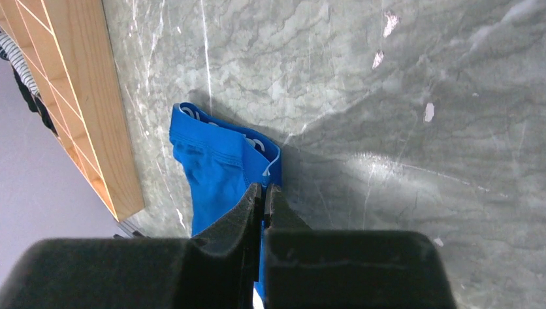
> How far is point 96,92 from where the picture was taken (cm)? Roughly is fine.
Close to 34 centimetres.
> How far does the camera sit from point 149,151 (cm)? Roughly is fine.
Somewhere near 38 centimetres.
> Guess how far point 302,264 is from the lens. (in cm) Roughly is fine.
It's 3 centimetres away.
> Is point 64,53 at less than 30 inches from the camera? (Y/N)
Y
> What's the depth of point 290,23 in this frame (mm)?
I'd say 147 millimetres.
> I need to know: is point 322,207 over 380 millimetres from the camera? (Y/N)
N
